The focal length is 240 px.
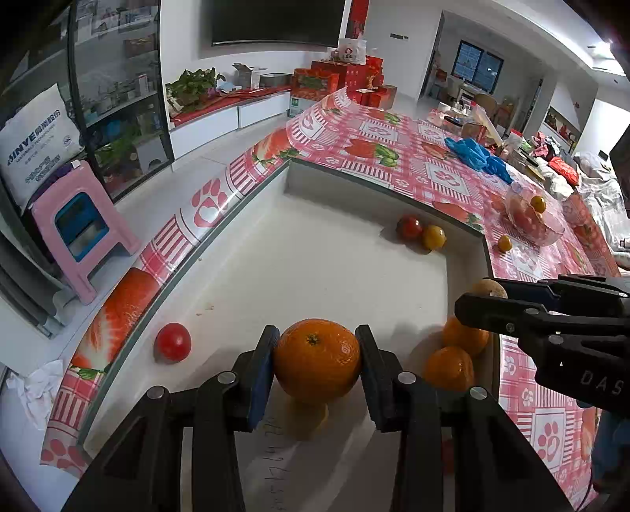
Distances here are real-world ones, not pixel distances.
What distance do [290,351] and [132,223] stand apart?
121.9 cm

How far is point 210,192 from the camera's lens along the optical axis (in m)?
0.186

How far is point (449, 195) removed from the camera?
299mm

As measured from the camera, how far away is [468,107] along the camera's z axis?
1.058 m

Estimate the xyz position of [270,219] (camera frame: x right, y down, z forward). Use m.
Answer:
(-0.043, -0.045, 0.215)

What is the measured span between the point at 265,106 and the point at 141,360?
196.8 cm

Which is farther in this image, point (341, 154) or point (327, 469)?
point (341, 154)

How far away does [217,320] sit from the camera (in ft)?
0.493

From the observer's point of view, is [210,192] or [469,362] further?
[210,192]

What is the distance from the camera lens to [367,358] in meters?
0.093

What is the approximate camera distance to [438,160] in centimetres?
38.0

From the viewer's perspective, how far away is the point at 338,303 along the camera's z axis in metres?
0.172

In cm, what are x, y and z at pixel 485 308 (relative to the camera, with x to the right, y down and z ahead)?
(8.8, 2.1, 10.4)

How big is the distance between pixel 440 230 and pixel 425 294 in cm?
6.7

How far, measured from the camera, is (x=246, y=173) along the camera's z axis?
0.750 ft

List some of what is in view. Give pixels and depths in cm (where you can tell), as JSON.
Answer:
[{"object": "yellow tomato", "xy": [434, 236], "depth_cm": 20.6}, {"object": "red tomato", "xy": [173, 341], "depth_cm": 12.0}, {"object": "pink stool", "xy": [83, 229]}, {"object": "shallow white tray", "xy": [299, 252], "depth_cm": 19.7}]

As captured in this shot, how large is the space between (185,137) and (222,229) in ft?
4.682
